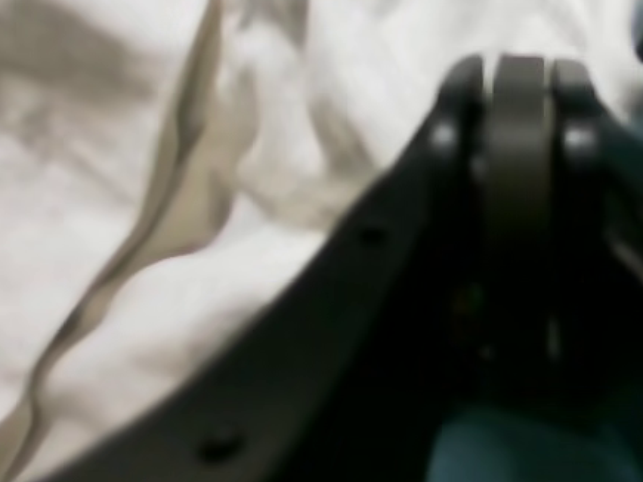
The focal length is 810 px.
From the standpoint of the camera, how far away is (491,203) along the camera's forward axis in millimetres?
94

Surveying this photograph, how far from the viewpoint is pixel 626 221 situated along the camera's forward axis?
8.5cm

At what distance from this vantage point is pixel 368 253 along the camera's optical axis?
0.08 metres

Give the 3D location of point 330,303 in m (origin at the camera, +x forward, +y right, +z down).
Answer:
(0.077, 0.001, 0.006)

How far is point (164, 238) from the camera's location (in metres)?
0.18

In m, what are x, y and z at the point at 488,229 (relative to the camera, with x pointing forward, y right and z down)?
(0.095, 0.020, -0.001)

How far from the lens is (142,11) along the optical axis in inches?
6.75

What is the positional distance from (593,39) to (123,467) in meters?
0.10

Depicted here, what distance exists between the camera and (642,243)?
0.08 m

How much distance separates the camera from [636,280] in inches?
3.19

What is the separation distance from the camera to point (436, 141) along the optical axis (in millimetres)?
97

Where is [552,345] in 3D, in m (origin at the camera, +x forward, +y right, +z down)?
(0.099, 0.028, 0.013)

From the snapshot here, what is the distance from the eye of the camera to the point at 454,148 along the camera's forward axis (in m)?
0.10
